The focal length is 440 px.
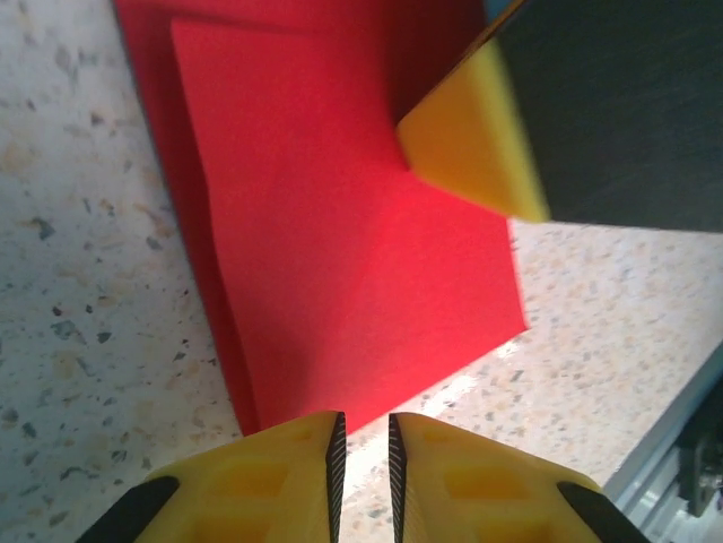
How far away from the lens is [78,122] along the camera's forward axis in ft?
0.24

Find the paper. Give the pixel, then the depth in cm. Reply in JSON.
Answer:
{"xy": [340, 226], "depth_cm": 10.5}

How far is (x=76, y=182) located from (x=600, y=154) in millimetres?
90

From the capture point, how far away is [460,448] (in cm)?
7.1

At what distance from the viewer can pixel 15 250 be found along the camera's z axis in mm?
71

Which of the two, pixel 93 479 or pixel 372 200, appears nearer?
pixel 93 479

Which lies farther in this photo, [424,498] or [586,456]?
[586,456]

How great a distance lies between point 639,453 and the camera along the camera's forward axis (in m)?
0.24

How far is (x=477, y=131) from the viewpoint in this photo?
3.28 inches

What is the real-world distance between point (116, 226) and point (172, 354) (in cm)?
2.7

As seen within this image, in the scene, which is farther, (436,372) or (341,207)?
(436,372)

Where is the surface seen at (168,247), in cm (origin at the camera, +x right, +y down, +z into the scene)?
(-3.7, -0.5, 8.4)

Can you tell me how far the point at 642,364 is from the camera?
22.1 cm

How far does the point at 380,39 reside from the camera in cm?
10.4

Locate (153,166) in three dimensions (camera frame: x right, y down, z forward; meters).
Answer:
(-0.038, -0.019, 0.081)

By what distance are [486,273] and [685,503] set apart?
28.3 centimetres

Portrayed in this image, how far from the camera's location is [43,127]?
0.07m

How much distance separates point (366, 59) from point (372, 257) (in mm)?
47
